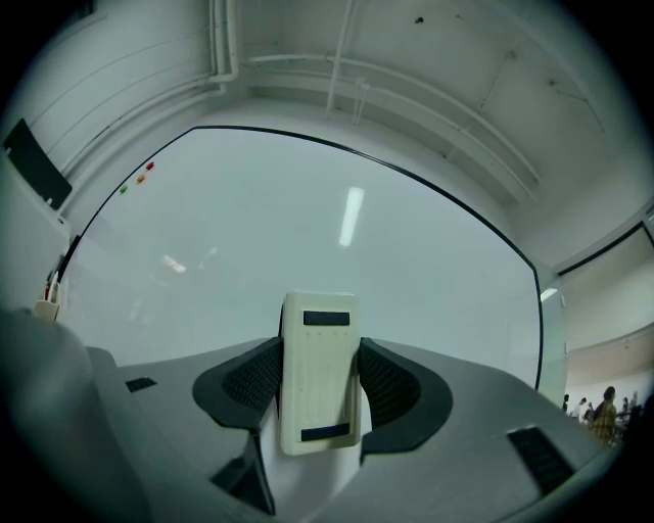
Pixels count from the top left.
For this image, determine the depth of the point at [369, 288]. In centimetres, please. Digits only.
16.1
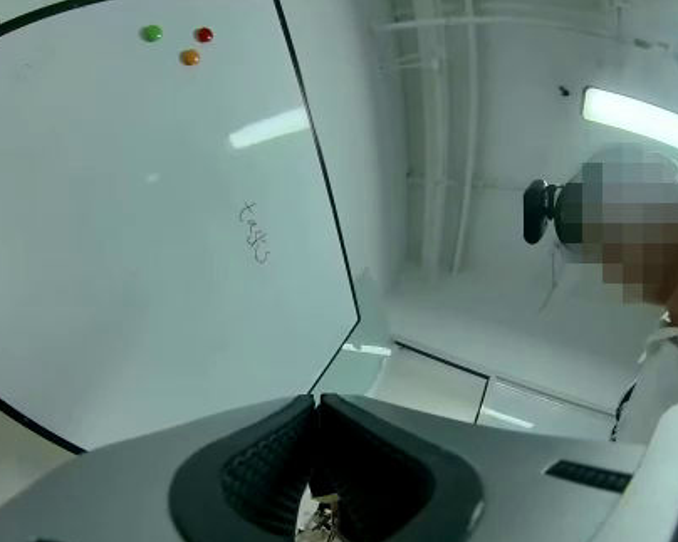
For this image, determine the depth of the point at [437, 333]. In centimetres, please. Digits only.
243.3
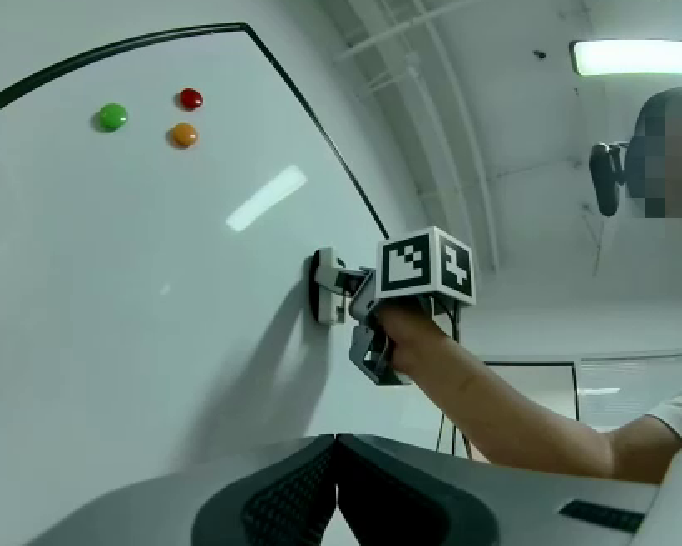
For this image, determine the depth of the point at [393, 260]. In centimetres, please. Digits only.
24.6
